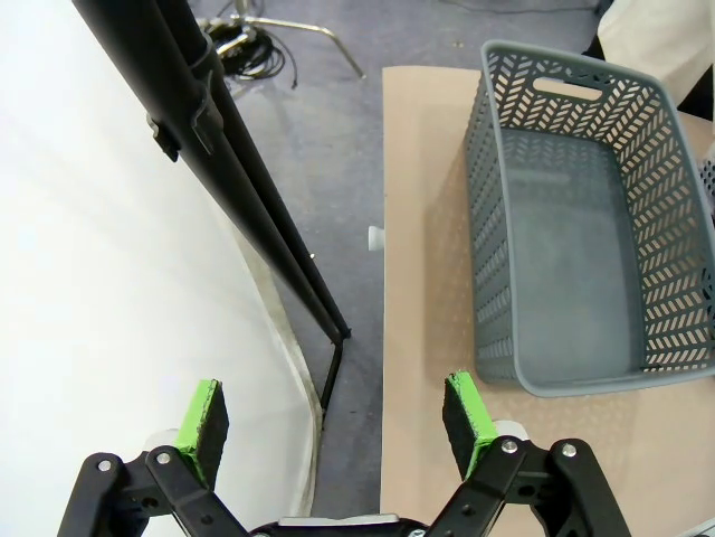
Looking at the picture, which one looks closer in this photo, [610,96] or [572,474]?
[572,474]

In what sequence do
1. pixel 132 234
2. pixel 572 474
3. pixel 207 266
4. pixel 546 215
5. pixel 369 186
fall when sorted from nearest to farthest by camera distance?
pixel 572 474 < pixel 546 215 < pixel 132 234 < pixel 207 266 < pixel 369 186

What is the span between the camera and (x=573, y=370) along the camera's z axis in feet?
1.169

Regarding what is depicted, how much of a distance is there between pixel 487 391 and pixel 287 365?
2.894 ft

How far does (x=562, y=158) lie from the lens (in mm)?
421

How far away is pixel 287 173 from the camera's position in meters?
1.435

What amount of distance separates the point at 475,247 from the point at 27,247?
1.438ft

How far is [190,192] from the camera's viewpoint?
101.7 cm

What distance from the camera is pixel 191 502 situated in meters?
0.074

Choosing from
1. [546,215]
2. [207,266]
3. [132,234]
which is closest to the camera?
[546,215]

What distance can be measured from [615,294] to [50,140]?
2.310 feet

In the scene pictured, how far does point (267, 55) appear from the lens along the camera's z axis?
5.221ft

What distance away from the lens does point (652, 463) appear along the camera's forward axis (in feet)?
1.073

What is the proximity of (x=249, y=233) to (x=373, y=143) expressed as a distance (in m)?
1.248

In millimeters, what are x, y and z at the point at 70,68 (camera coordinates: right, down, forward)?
(-494, -348, 508)

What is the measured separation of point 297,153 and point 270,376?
859mm

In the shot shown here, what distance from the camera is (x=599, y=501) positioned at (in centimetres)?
7.0

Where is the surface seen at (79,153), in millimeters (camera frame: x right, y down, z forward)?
(-401, -170, 472)

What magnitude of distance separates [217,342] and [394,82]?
538 millimetres

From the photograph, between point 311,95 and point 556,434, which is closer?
point 556,434

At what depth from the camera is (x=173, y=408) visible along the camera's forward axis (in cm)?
46.5

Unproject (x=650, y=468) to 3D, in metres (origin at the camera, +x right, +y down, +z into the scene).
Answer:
(0.325, 0.218, 0.326)

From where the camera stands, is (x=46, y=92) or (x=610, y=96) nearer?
(x=610, y=96)
